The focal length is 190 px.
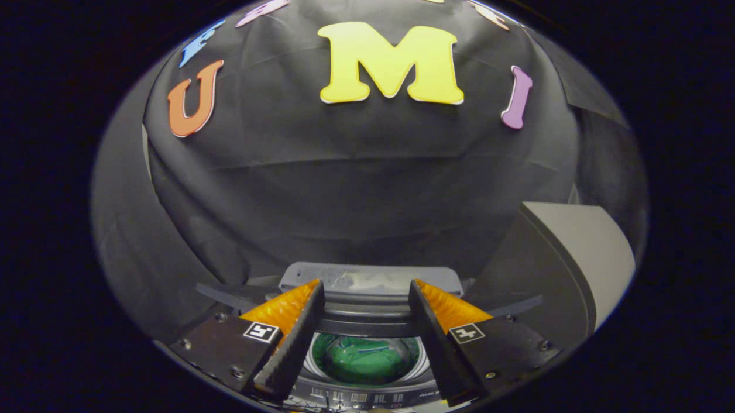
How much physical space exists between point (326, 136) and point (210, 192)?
366 millimetres

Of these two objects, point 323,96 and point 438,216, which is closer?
point 323,96

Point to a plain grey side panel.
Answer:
[117, 230]

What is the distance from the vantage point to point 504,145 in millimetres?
336

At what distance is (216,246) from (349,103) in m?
0.663

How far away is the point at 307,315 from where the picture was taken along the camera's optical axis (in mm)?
89

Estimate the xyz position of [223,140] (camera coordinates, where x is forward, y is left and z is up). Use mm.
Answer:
(300, 323, 171)

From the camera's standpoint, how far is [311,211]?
1.356 ft

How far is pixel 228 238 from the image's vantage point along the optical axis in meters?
0.474

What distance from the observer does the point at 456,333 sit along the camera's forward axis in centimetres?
6.0

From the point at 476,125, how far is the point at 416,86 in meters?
0.158

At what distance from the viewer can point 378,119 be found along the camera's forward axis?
308 millimetres

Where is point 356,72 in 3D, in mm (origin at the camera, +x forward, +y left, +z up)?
(245, 20, 267)

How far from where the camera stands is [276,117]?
0.954 ft

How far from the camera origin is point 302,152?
13.30 inches

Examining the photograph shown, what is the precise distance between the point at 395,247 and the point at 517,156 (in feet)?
1.421

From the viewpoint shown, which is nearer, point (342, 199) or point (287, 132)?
point (287, 132)

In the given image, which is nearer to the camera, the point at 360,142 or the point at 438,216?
the point at 360,142
